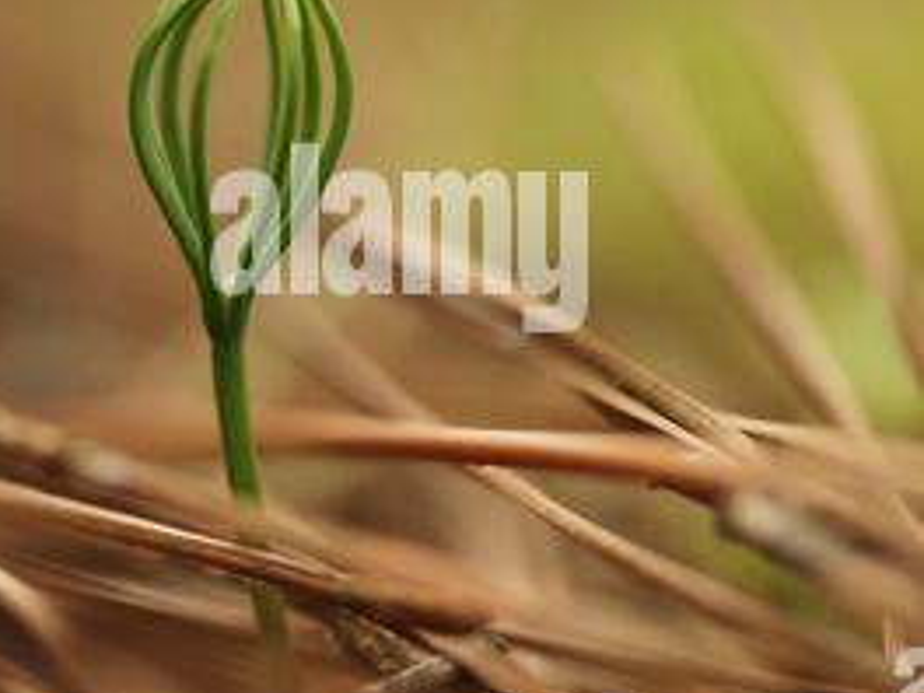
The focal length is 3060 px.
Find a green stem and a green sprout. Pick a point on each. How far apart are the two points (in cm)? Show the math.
Green stem: pixel (246, 481), depth ≈ 13.0 cm
Green sprout: pixel (299, 85), depth ≈ 13.5 cm
Difference in the image plane ≈ 1.7 cm
Depth difference = 13.5 - 13.0 = 0.5 cm
Straight-line distance = sqrt(difference in the image plane^2 + depth difference^2) = sqrt(1.7^2 + 0.5^2) = 1.8 cm
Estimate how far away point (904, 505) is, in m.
0.14
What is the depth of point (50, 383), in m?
0.17
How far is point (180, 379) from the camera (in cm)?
17.8
